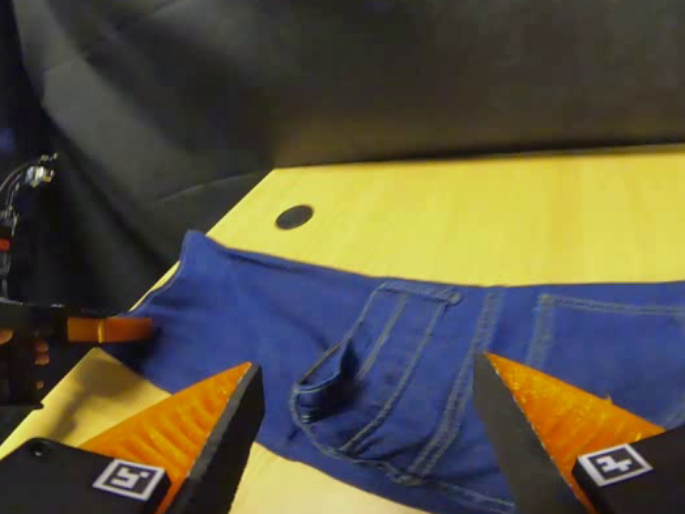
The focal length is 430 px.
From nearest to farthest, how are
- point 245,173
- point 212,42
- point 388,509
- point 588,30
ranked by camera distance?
1. point 388,509
2. point 588,30
3. point 212,42
4. point 245,173

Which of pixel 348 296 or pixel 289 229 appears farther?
pixel 289 229

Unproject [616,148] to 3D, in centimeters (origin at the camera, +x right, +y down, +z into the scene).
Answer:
(35.0, -14.3, 43.6)

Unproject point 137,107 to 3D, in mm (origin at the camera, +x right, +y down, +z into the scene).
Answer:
(-344, -263, 593)

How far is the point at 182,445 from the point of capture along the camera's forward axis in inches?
4.09

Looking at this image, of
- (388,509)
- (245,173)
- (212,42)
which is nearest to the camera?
(388,509)

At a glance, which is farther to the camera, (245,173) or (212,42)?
(245,173)

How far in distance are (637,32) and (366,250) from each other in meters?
0.412

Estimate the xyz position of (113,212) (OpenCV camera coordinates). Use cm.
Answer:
(-47.6, -8.6, 77.5)

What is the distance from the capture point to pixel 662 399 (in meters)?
0.194

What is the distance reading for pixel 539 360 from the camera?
0.253m

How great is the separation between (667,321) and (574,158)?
304 millimetres

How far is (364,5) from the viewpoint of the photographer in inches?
15.32

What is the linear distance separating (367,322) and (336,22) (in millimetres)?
373

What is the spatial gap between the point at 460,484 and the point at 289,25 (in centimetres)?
53.4

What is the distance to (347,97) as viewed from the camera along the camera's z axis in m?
0.495

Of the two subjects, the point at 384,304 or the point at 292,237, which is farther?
the point at 292,237

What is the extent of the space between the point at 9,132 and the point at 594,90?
0.933 m

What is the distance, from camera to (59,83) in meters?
0.583

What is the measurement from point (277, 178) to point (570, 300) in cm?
48.5

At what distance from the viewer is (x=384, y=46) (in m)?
0.425

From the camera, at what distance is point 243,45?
1.524ft

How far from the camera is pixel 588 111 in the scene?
403mm
